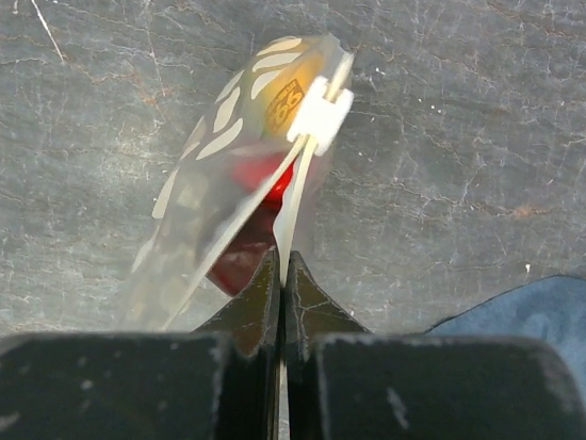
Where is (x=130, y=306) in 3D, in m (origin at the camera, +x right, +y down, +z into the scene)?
(-0.153, 0.081, 0.391)

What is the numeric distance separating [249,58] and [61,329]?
0.310 m

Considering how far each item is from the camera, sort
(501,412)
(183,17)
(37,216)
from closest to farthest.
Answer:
(501,412), (183,17), (37,216)

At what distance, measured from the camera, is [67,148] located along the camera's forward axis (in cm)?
36.3

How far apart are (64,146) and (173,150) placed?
3.77 inches

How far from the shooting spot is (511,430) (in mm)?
31

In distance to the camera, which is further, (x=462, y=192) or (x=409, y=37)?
(x=462, y=192)

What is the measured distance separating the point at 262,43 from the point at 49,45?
182mm

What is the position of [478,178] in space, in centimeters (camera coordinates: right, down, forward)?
(17.4, -3.9, 39.0)

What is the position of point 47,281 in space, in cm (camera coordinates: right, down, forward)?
(-23.0, 5.8, 38.6)

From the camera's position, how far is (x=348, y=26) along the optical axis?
0.356 m

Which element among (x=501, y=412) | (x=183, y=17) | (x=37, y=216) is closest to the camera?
(x=501, y=412)

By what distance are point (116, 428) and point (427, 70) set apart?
0.392m

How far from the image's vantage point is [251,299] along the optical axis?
0.326 ft

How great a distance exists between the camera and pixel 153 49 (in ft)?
1.151

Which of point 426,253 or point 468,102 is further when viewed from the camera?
point 426,253

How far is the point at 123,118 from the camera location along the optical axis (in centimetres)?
36.1

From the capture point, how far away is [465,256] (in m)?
0.404

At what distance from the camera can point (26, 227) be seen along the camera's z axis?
0.375m

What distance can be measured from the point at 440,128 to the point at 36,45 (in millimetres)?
361

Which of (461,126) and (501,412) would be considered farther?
(461,126)

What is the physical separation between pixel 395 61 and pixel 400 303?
0.227 metres

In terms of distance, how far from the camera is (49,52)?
347 mm
